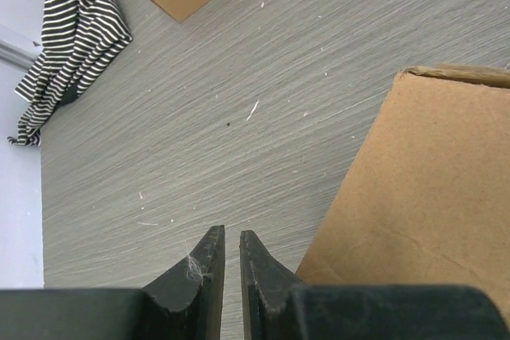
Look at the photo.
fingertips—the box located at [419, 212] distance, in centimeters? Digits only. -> 7.6
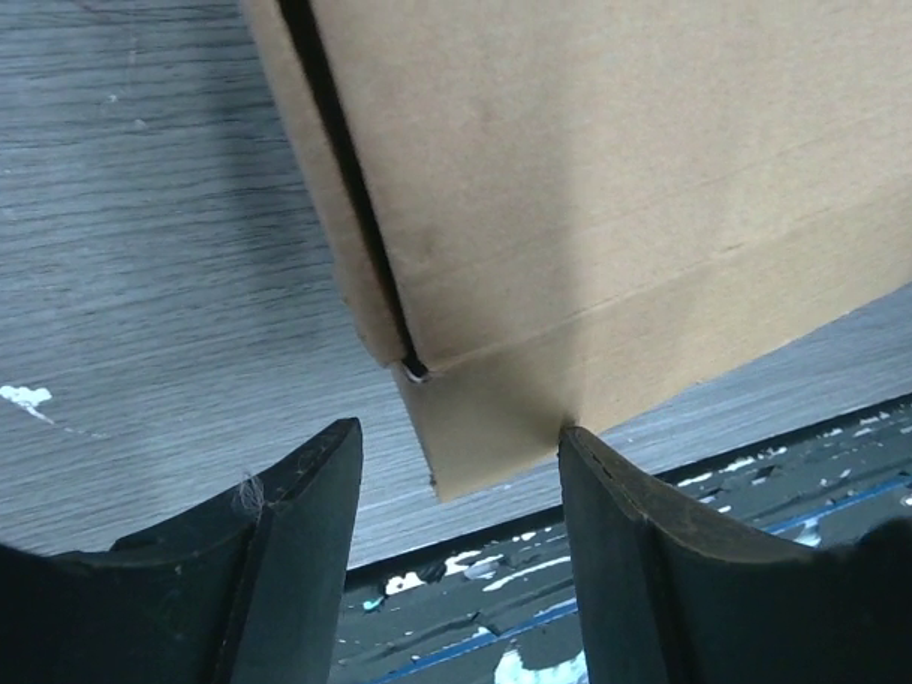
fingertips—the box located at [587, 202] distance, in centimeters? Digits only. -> 6.5
